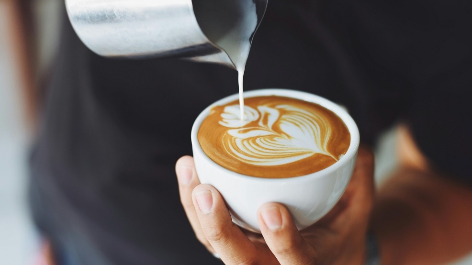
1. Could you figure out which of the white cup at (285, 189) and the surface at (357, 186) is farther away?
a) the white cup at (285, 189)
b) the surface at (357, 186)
b
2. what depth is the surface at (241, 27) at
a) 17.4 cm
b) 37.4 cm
b
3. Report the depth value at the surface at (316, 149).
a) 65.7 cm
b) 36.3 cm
b
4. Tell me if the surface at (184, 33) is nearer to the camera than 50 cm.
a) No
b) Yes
b
